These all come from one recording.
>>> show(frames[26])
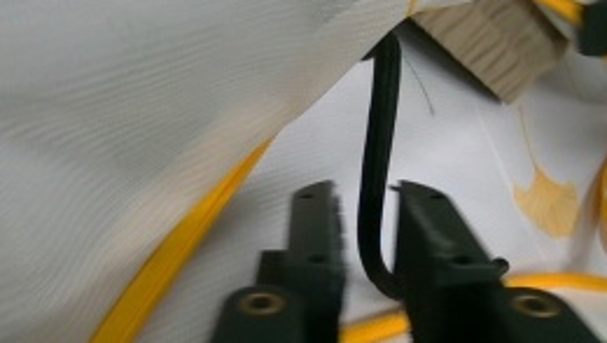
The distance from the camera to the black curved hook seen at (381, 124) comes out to 12.7 cm.
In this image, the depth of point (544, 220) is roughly 20.1 cm.
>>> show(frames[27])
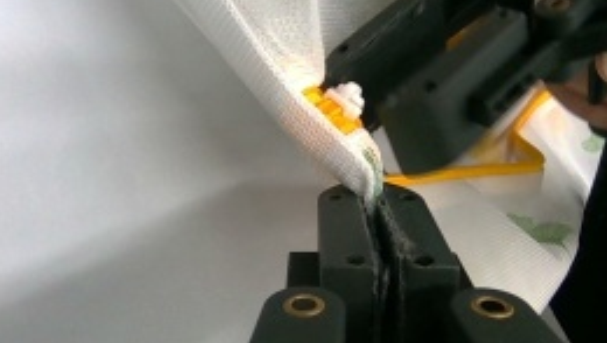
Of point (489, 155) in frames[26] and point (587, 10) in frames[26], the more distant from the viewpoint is point (489, 155) in frames[26].
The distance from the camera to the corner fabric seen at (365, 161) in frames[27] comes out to 11.1 cm.
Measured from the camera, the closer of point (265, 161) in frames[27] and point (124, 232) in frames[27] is point (124, 232) in frames[27].
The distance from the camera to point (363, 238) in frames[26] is 11.7 cm.
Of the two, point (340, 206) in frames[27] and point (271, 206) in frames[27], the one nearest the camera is point (340, 206) in frames[27].
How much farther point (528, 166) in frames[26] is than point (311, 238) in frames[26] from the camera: 12.2 cm.
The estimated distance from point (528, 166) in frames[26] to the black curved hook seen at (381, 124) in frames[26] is 11.1 cm.
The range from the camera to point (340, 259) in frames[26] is 8.1 cm.
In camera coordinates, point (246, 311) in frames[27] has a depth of 13.4 cm.
